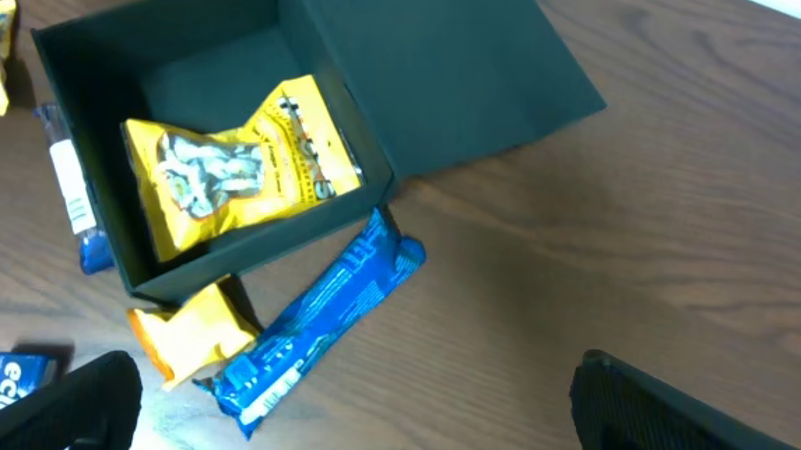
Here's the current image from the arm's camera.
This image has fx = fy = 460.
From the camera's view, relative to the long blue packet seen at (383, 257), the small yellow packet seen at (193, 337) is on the left.
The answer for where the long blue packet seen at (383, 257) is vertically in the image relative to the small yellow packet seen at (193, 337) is up.
